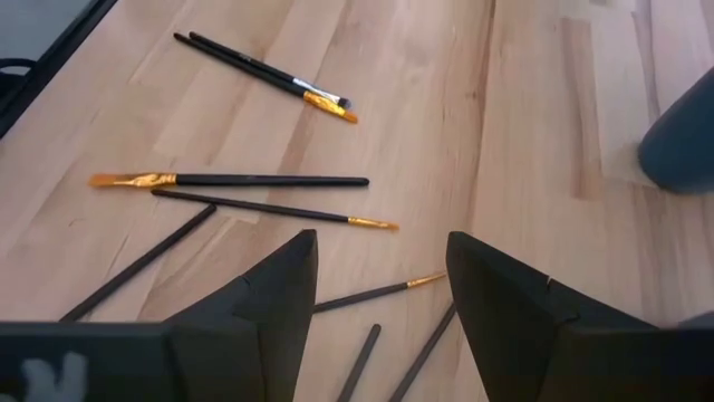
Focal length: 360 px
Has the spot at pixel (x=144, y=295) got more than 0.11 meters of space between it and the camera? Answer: Yes.
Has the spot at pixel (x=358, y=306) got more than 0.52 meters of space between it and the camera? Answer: No.
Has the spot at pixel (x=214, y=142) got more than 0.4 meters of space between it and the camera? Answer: No.
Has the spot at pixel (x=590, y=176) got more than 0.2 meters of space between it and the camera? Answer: Yes.
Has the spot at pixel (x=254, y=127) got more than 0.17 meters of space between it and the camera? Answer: Yes.
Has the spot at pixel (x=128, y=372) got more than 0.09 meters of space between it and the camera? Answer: No.
